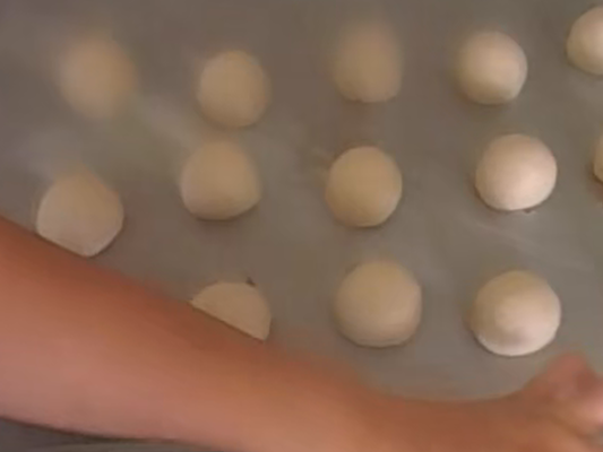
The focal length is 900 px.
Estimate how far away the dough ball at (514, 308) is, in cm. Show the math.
Endpoints: (468, 313), (561, 313)
Real span: about 4.6 cm
Span in the image = 561 - 468 = 93 px
Distance from the camera = focal length * real span / span in the image = 900 * 4.6 / 93 = 44.5 cm
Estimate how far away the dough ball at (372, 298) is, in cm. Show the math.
Endpoints: (378, 258), (378, 348)
Real span: about 4.5 cm
Span in the image = 348 - 258 = 90 px
Distance from the camera = focal length * real span / span in the image = 900 * 4.5 / 90 = 45.0 cm
